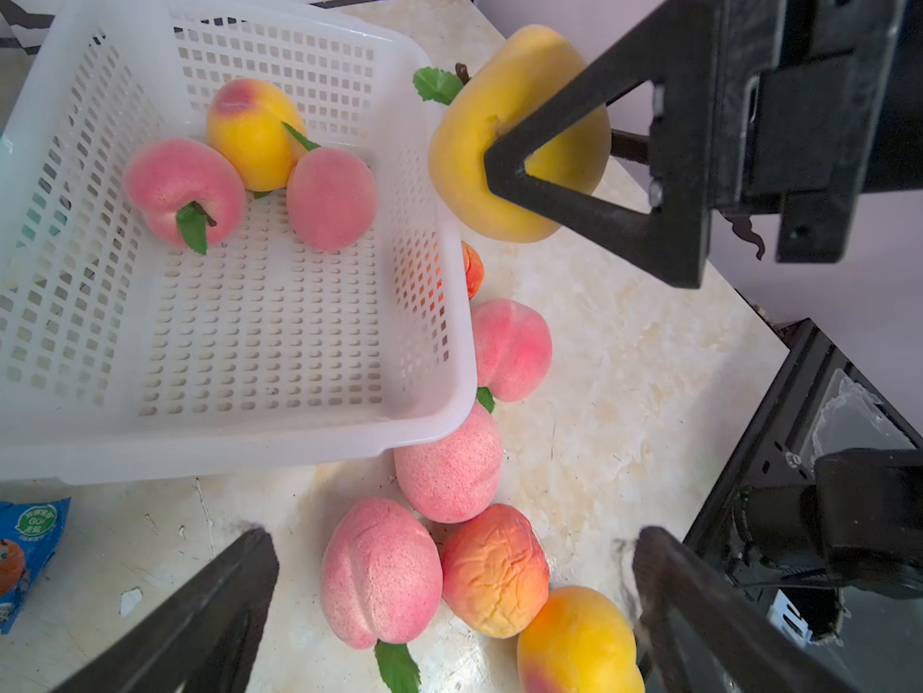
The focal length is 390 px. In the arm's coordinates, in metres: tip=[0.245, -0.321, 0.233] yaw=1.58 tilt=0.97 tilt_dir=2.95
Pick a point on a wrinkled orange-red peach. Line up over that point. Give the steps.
Wrinkled orange-red peach: at (494, 570)
Spot straight below the gripper: (376, 548)
Error right in the picture ≈ 0.075 m
Error up in the picture ≈ -0.012 m
Picture right, in the arm's axes = (cos(yaw), sin(yaw)) = (cos(1.58), sin(1.58)) = (-0.009, 1.000)
Picture up, in the arm's axes = (-sin(yaw), cos(yaw)) = (-1.000, -0.009)
Move = error right × picture right + error up × picture up = 0.075 × (-0.009, 1.000) + (-0.012) × (-1.000, -0.009) = (0.011, 0.075) m
Goal = tip + move = (0.245, -0.321) + (0.011, 0.075) = (0.256, -0.246) m
Length of the move = √(0.011² + 0.075²) = 0.076 m
Already lined up (within 0.02 m)? 0.076 ≥ 0.02, so no
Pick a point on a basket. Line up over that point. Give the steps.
Basket: at (192, 443)
Spot straight below the gripper: (376, 548)
Error right in the picture ≈ -0.097 m
Error up in the picture ≈ 0.043 m
Picture right, in the arm's axes = (cos(yaw), sin(yaw)) = (cos(1.58), sin(1.58)) = (-0.009, 1.000)
Picture up, in the arm's axes = (-sin(yaw), cos(yaw)) = (-1.000, -0.009)
Move = error right × picture right + error up × picture up = -0.097 × (-0.009, 1.000) + 0.043 × (-1.000, -0.009) = (-0.042, -0.097) m
Goal = tip + move = (0.245, -0.321) + (-0.042, -0.097) = (0.203, -0.418) m
Length of the move = √((-0.042)² + (-0.097)²) = 0.106 m
Already lined up (within 0.02 m)? 0.106 ≥ 0.02, so no
